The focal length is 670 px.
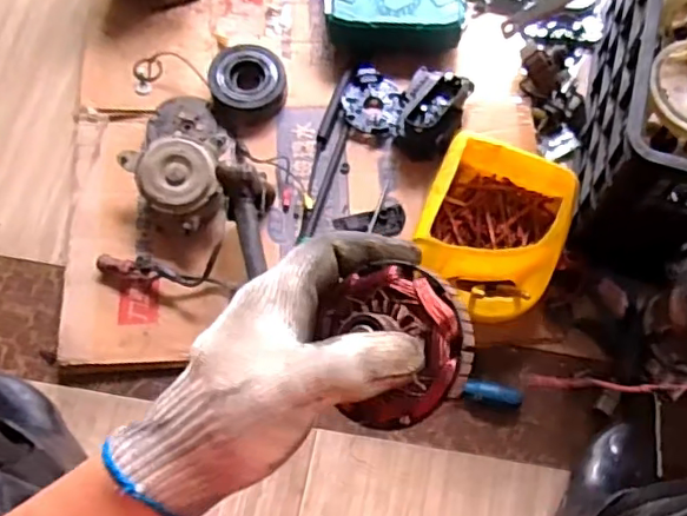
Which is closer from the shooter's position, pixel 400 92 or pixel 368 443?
pixel 368 443

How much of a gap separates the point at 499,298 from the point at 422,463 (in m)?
0.225

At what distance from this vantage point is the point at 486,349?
84.3 centimetres

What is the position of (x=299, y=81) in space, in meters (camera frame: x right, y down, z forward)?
(-0.058, -0.260, 1.053)

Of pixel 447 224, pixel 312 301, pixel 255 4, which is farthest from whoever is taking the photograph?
pixel 255 4

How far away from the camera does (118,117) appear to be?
40.08 inches

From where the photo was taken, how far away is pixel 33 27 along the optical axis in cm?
112.0

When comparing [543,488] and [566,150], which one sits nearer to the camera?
[543,488]

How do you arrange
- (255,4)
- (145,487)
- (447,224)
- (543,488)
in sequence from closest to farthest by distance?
(145,487)
(543,488)
(447,224)
(255,4)

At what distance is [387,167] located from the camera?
0.964m

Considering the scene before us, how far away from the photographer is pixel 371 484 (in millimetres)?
799

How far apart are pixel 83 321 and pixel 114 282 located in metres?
0.062

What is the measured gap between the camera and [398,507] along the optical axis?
2.589 feet

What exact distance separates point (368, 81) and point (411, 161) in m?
0.147

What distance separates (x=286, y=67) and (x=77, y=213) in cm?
36.8

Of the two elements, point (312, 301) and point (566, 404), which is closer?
point (312, 301)

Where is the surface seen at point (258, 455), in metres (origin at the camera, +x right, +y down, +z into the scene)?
(-0.034, 0.083, 0.280)

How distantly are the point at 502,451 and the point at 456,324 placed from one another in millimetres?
579

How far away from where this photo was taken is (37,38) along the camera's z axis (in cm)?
110.9

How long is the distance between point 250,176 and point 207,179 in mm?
65

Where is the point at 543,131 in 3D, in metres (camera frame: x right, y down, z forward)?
(0.300, -0.185, 0.981)

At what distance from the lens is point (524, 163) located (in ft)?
2.909

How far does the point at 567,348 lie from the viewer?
85.2 cm
